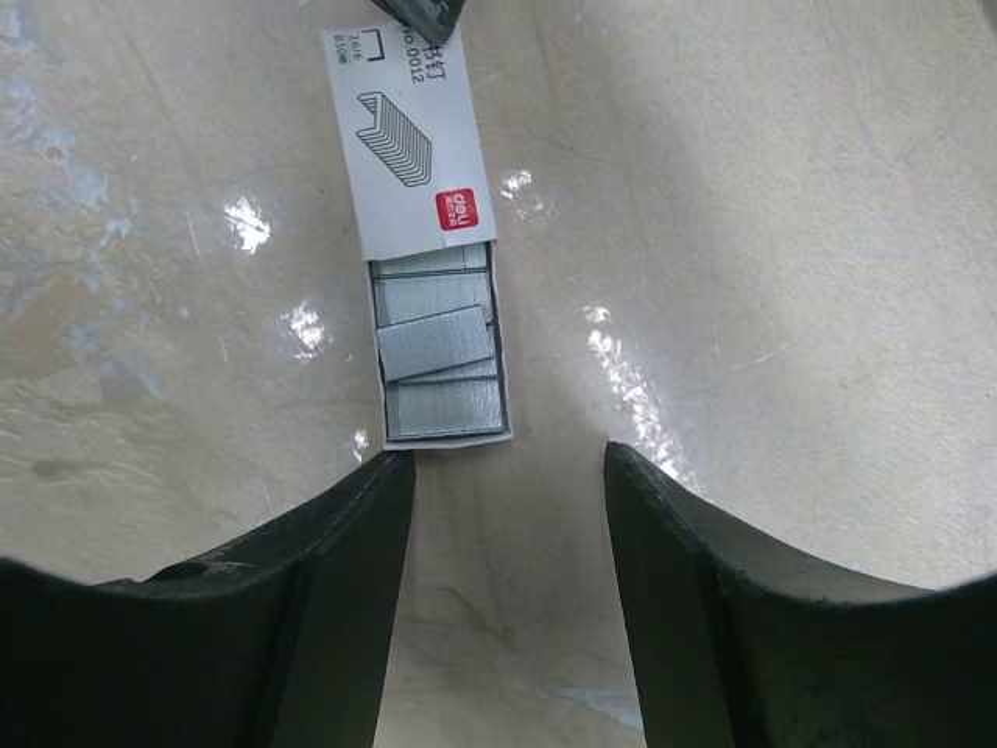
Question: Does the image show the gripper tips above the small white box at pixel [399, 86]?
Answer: no

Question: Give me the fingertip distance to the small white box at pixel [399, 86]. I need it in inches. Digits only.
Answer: 3.7

